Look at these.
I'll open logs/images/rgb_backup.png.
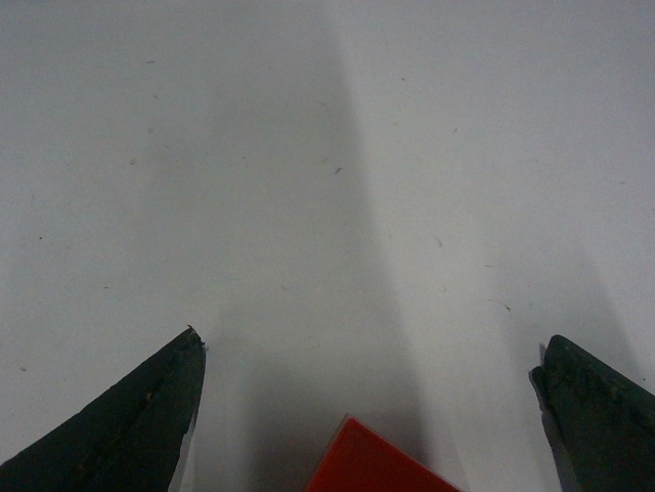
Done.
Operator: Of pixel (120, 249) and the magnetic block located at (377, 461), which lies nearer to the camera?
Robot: the magnetic block located at (377, 461)
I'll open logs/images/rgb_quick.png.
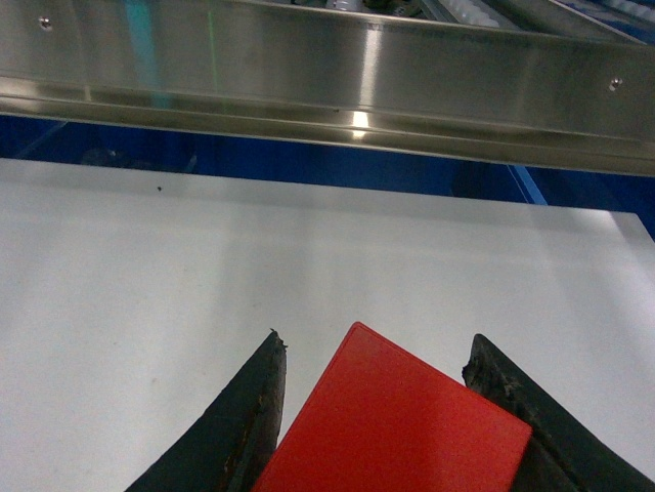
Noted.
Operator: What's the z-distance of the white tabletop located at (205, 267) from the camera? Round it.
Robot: 14 inches
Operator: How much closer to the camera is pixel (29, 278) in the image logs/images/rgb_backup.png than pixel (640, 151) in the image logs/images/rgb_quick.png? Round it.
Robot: 9 inches
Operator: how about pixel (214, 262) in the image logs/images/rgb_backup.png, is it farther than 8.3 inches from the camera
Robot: no
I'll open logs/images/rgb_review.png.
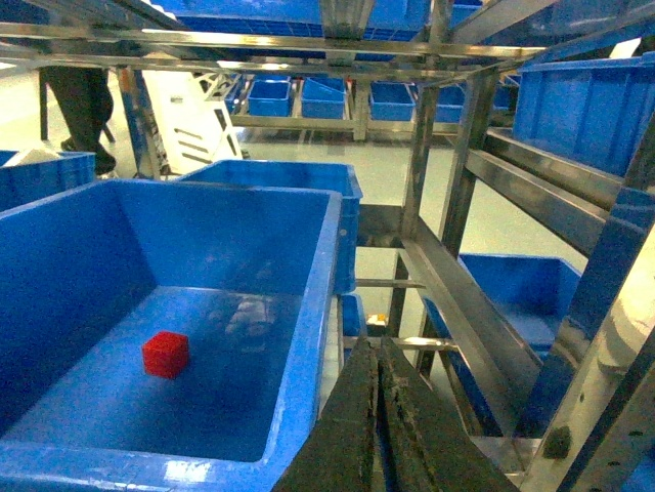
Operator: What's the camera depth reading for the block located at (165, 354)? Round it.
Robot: 17 inches
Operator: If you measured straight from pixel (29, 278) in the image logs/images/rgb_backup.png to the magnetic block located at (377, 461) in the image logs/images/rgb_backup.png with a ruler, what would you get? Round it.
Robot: 4 inches
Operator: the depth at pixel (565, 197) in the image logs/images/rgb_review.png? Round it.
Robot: 21 inches
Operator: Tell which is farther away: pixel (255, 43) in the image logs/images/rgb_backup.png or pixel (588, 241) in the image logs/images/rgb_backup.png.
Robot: pixel (255, 43) in the image logs/images/rgb_backup.png
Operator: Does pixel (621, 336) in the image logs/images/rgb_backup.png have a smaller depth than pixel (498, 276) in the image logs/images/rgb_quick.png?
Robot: yes
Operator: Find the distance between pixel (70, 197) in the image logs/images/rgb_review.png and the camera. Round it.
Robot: 20 inches
